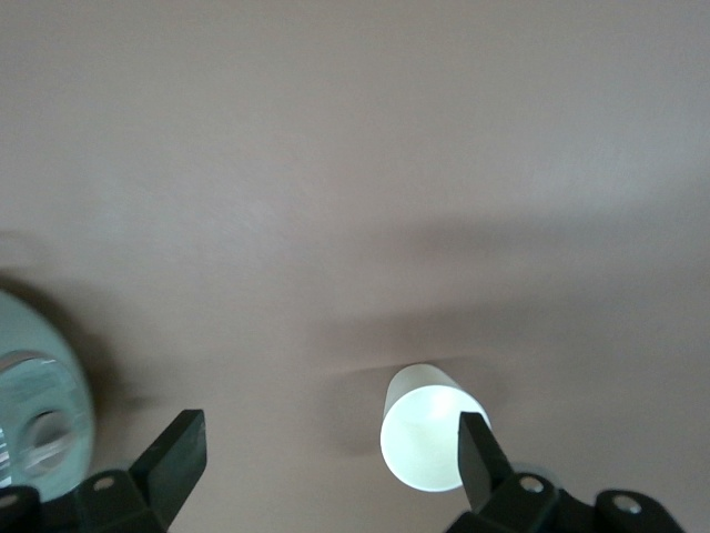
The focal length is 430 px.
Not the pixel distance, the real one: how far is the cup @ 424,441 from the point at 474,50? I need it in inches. The vector from the cup @ 424,441 to the point at 474,50 has a length of 12.2 in.
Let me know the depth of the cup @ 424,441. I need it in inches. Relative to the camera, the cup @ 424,441 sits at a depth of 12.1 in.
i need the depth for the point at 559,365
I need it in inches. Relative to the camera, the point at 559,365 sits at a depth of 14.9 in.
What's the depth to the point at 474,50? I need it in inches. The scene depth at the point at 474,50 is 13.8 in.
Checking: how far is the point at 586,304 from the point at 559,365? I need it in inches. In the real scene, the point at 586,304 and the point at 559,365 are separated by 2.3 in, point to point.
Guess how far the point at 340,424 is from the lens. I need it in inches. The photo places the point at 340,424 at a depth of 15.0 in.
